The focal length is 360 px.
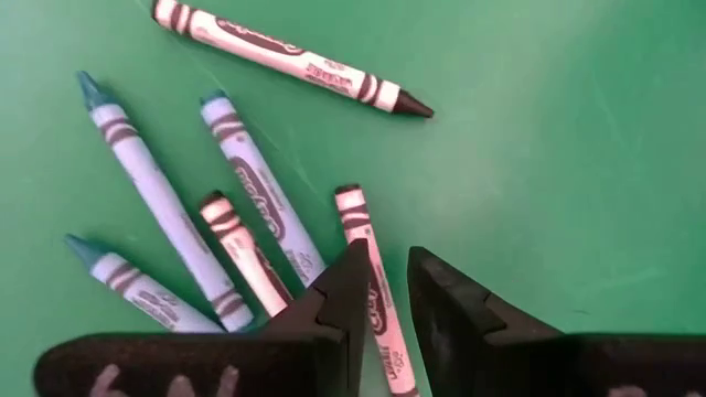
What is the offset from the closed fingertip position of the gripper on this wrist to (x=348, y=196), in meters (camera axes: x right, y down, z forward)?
(-0.013, -0.019, 0.005)

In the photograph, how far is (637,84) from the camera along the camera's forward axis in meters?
0.131

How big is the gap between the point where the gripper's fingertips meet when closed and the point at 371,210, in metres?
0.020

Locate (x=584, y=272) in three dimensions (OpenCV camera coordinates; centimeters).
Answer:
(8.2, 2.6, 12.9)

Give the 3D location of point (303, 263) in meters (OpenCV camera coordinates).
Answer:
(-0.016, 0.020, 0.112)

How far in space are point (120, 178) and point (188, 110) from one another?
0.098ft

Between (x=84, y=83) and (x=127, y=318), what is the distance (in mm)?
74

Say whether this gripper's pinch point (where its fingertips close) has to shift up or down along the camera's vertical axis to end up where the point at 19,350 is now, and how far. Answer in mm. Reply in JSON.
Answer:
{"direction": "down", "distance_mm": 28}

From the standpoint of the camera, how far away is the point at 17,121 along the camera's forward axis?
109 mm

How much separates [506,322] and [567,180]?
0.088m

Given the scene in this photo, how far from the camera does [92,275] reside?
4.41 inches

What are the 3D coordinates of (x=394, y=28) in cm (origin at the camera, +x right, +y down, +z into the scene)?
(1.3, -5.8, 12.1)

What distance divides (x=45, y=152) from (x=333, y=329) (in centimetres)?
11.1

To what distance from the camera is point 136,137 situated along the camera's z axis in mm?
110

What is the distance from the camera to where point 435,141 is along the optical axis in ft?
0.404

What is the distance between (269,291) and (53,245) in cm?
6.9

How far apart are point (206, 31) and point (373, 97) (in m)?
0.055

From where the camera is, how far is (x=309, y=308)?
0.218ft

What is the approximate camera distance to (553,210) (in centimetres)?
12.8

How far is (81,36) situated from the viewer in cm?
11.1

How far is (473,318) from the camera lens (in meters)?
0.063

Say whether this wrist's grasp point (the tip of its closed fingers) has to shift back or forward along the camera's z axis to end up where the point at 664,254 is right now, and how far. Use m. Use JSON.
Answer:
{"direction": "forward", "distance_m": 0.023}
